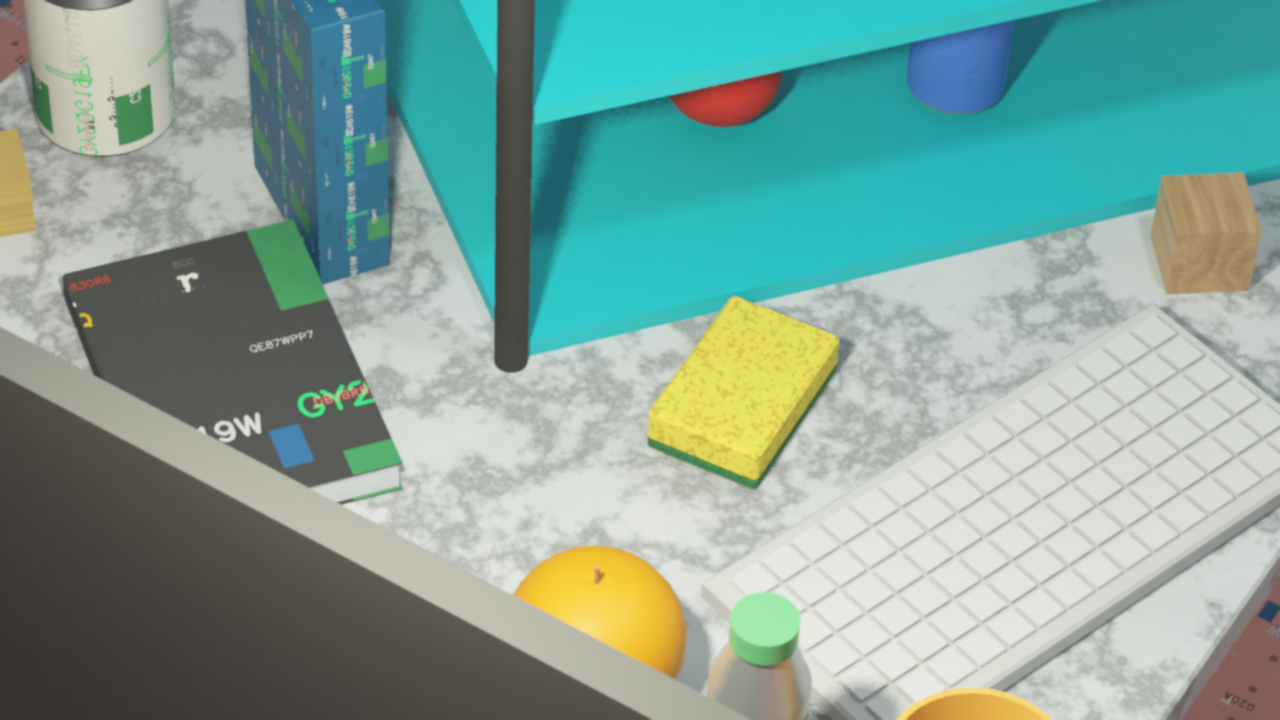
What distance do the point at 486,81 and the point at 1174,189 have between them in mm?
371

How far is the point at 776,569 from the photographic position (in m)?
1.761

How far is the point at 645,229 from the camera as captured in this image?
192.3 centimetres

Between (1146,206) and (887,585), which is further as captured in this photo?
(1146,206)

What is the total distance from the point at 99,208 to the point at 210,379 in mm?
155

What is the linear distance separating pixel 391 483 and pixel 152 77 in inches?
10.91

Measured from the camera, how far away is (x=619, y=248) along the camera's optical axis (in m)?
1.913

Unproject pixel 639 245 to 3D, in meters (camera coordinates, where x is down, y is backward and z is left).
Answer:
(-0.059, -1.915, 0.000)

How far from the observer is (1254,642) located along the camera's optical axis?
2.877 meters

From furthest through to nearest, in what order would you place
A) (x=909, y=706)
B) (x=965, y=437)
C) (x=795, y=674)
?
(x=965, y=437), (x=909, y=706), (x=795, y=674)

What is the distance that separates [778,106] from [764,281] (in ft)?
0.433

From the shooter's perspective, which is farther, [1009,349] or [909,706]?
[1009,349]

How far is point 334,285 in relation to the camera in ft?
6.245

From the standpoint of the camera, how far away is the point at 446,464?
5.978 feet

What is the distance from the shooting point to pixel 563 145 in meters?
1.964

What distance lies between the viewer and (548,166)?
1953mm

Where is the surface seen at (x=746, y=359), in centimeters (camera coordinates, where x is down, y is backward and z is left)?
(0.0, -184.2, -5.2)
